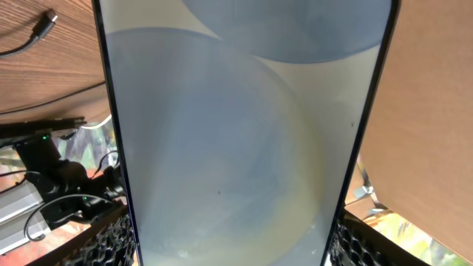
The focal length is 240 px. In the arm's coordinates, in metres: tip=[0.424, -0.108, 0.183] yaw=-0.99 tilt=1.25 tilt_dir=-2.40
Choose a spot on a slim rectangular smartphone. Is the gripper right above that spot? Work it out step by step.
Slim rectangular smartphone: at (242, 76)
Spot straight below the gripper: (235, 218)
Error right in the image ≈ 0.025 m
Error up in the image ≈ 0.022 m
Image right, in the arm's axes = (cos(yaw), sin(yaw)) = (cos(-0.99), sin(-0.99)) = (0.549, -0.836)
Image up, in the arm's axes = (-sin(yaw), cos(yaw)) = (0.836, 0.549)
Move = error right × image right + error up × image up = 0.025 × (0.549, -0.836) + 0.022 × (0.836, 0.549) = (0.032, -0.009) m
Target = tip + move = (0.424, -0.108) + (0.032, -0.009) = (0.456, -0.117) m
Distance to move = √(0.032² + (-0.009)²) = 0.033 m
Lined up (within 0.02 m)? 0.033 ≥ 0.02, so no
